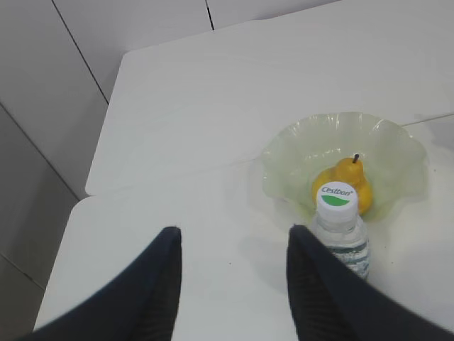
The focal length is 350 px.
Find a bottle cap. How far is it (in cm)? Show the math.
Location: (336, 197)
Endpoints: (337, 182), (337, 222)
Size in pixels = 222 − 182 = 40 px
Real size ≈ 3.3 cm
Depth = focal length × real size / size in pixels = 350 × 3.3 / 40 = 28.9 cm
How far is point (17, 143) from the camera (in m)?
1.185
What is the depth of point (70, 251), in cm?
54.0
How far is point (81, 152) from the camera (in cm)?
131.6
